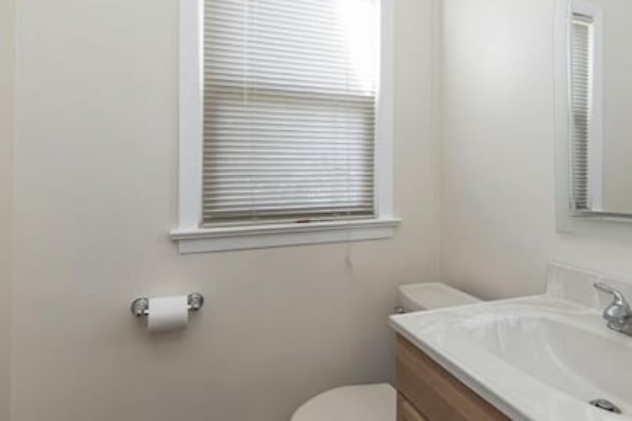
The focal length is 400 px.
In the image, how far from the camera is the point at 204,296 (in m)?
1.64

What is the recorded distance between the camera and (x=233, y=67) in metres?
1.61

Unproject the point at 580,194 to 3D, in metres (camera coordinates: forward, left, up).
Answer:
(1.15, -0.83, 0.05)

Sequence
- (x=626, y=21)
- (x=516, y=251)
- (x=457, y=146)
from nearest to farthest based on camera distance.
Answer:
(x=626, y=21)
(x=516, y=251)
(x=457, y=146)

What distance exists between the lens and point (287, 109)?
167cm

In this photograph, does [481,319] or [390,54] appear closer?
[481,319]

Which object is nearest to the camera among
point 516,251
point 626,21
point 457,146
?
point 626,21

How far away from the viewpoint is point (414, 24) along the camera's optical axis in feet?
5.88

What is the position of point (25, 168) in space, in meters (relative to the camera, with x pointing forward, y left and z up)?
(1.44, 0.94, 0.15)

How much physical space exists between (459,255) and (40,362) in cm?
161

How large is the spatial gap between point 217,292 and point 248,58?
3.07ft

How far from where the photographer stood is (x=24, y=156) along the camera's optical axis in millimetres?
1439

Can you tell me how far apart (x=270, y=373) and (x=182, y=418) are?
1.12ft

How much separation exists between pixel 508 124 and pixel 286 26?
39.1 inches

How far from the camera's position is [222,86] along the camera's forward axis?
1606 mm

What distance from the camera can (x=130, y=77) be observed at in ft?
4.92

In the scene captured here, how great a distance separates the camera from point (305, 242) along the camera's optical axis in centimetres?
172

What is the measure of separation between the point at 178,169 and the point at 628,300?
1517 mm

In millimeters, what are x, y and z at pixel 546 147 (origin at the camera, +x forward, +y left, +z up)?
(1258, -794, 215)

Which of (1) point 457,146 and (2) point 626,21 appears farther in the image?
(1) point 457,146

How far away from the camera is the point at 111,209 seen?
1.53 meters

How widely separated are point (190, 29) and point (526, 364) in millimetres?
1591
